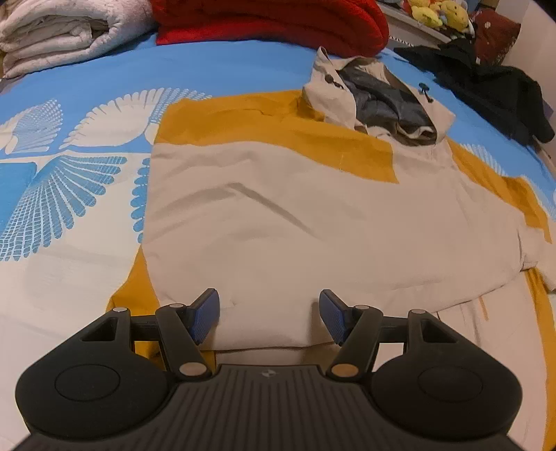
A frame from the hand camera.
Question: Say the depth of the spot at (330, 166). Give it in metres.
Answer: ~0.260 metres

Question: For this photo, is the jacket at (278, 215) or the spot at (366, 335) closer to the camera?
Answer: the spot at (366, 335)

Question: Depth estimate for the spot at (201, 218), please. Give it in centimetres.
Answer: ~20.8 centimetres

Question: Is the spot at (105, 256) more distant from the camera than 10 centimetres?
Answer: yes

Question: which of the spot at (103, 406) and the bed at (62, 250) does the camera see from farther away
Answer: the bed at (62, 250)

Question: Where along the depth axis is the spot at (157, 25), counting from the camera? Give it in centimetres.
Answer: ~48.2 centimetres

